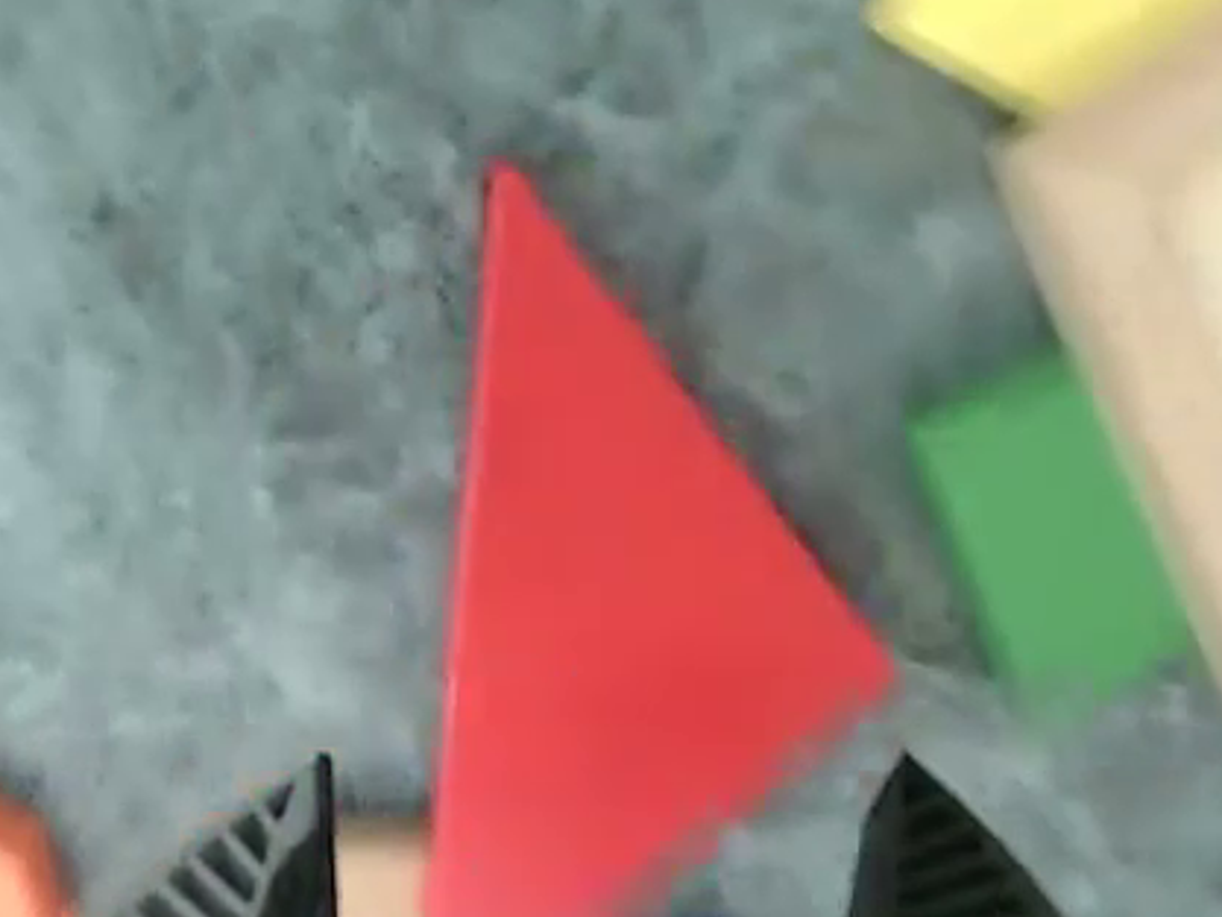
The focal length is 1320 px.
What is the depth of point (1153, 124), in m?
0.12
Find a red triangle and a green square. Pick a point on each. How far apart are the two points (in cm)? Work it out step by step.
Red triangle: at (654, 651), depth ≈ 14.0 cm
Green square: at (1027, 490), depth ≈ 13.9 cm
Difference in the image plane ≈ 4.2 cm
Depth difference = 14.0 - 13.9 = 0.1 cm
Straight-line distance = sqrt(difference in the image plane^2 + depth difference^2) = sqrt(4.2^2 + 0.1^2) = 4.2 cm
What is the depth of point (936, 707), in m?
0.15
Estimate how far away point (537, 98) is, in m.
0.13
